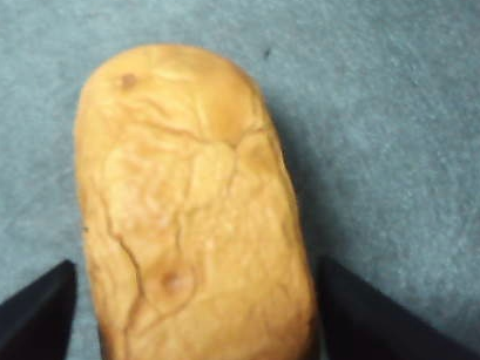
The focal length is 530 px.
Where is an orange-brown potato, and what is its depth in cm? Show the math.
Location: (191, 222)
Opposite edges: (86, 258), (299, 221)
Span in the image = sqrt((299 - 86)^2 + (258 - 221)^2) = 216 px
Physical span ≈ 4.2 cm
Depth = focal length * physical span / span in the image = 530 * 4.2 / 216 = 10.3 cm
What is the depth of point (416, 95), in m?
0.155
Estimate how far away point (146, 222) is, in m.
0.101
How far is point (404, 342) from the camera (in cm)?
8.3
